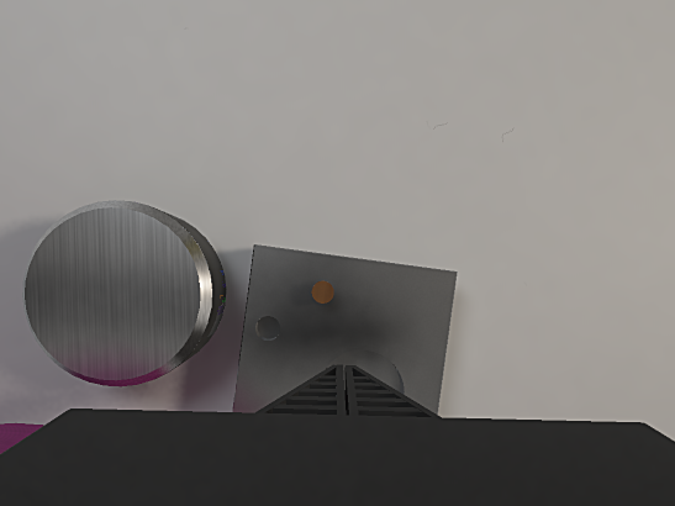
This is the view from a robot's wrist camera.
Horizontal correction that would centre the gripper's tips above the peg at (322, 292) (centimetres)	3.2 centimetres
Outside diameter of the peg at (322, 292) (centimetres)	1.1 centimetres
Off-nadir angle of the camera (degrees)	5°
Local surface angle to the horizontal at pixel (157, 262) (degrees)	0°
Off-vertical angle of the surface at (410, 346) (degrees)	90°
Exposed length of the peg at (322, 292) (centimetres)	0.7 centimetres
